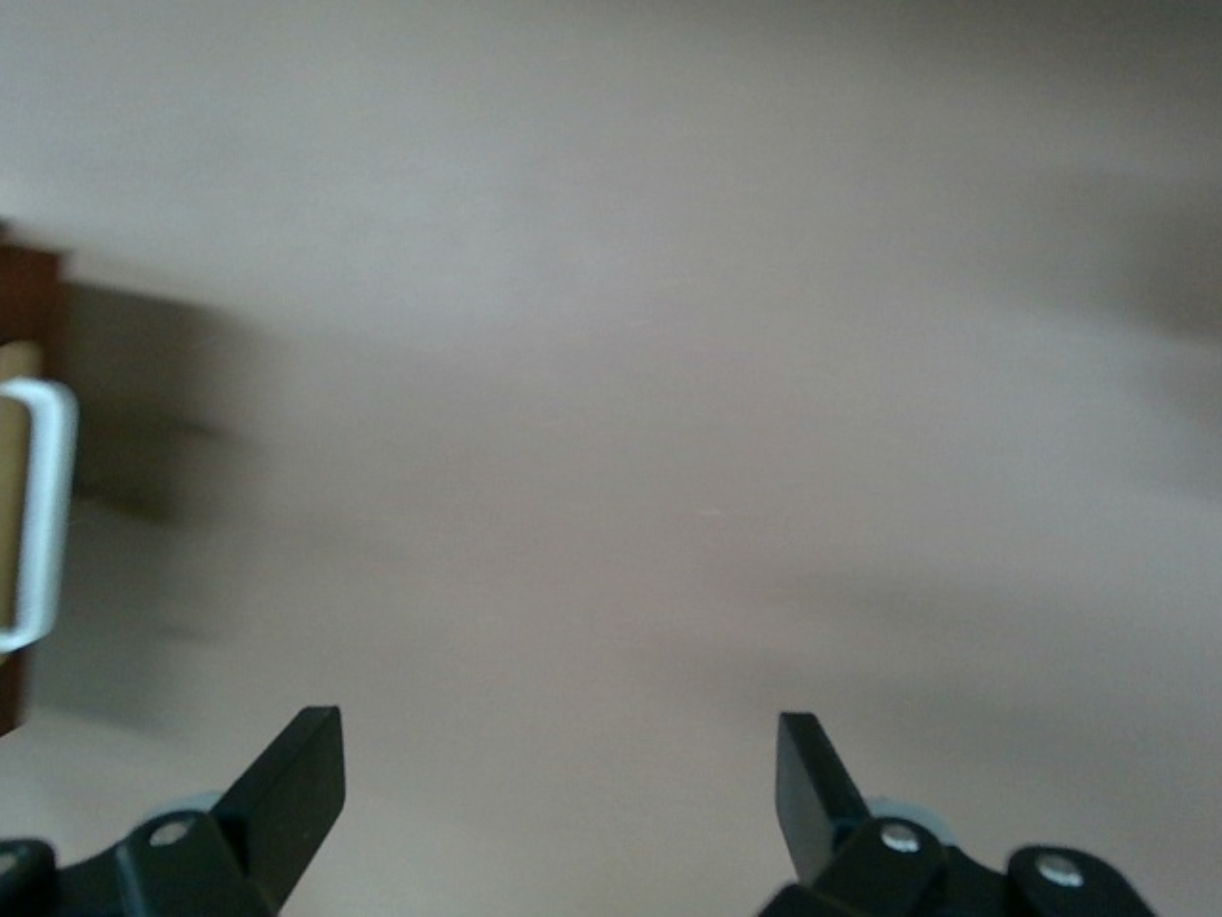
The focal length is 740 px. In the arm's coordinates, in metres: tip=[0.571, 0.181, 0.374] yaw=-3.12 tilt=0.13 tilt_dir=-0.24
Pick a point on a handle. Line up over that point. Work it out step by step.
Handle: at (44, 509)
Spot straight below the gripper: (661, 500)
Gap right in the image ≈ -0.360 m
Gap up in the image ≈ 0.015 m
Image right, in the arm's axes = (cos(yaw), sin(yaw)) = (cos(-3.12), sin(-3.12)) = (-1.000, -0.022)
Image up, in the arm's axes = (-sin(yaw), cos(yaw)) = (0.022, -1.000)
Move = gap right · image right + gap up · image up = -0.360 · (-1.000, -0.022) + 0.015 · (0.022, -1.000) = (0.360, -0.007) m
New position = tip + move = (0.571, 0.181) + (0.360, -0.007) = (0.931, 0.174) m
Length of the move = √(0.360² + (-0.007)²) = 0.360 m
Lined up already (within 0.02 m)? 0.360 ≥ 0.02, so no
